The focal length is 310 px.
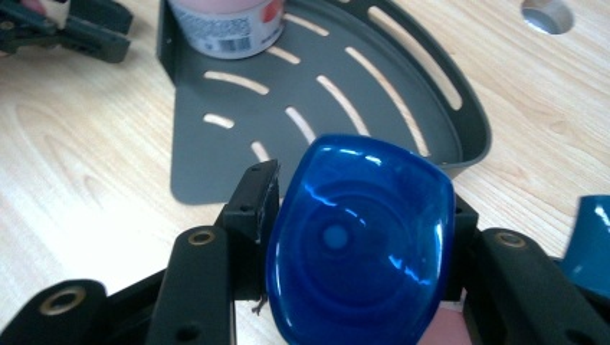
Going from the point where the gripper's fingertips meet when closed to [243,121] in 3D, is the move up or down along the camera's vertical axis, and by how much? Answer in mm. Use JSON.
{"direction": "up", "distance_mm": 49}

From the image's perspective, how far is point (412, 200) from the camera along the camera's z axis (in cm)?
7.9

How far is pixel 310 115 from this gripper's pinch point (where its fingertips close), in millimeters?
148

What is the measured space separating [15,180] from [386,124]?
280mm

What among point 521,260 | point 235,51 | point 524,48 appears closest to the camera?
point 521,260

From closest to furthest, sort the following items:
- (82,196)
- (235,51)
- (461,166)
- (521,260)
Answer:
(521,260) < (461,166) < (82,196) < (235,51)

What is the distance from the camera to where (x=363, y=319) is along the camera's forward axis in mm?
72

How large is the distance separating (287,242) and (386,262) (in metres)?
0.025

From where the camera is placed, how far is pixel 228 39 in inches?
9.44

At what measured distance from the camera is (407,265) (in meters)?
0.075

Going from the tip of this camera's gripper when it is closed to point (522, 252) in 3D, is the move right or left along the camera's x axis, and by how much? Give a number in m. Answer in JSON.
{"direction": "right", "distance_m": 0.039}

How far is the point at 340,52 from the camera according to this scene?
0.892 feet

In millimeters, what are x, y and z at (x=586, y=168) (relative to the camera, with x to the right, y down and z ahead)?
(224, -3, 245)

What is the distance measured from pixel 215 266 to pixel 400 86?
24.0 centimetres

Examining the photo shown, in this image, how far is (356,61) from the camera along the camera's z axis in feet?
0.884

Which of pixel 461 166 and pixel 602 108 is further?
pixel 602 108

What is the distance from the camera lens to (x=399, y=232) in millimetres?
78

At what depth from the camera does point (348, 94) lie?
0.847 feet

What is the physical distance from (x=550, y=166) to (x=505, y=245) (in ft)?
0.760

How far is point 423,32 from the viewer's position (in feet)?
0.772

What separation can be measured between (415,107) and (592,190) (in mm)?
148

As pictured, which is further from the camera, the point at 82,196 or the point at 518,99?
the point at 518,99

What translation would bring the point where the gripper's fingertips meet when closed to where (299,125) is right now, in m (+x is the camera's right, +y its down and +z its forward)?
(-0.012, -0.046, 0.135)

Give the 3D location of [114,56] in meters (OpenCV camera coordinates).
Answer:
(-0.143, -0.088, 0.235)

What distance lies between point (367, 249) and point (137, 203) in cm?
19.9

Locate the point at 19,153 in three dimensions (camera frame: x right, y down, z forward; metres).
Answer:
(-0.213, -0.015, 0.232)

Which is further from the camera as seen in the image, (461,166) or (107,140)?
(107,140)
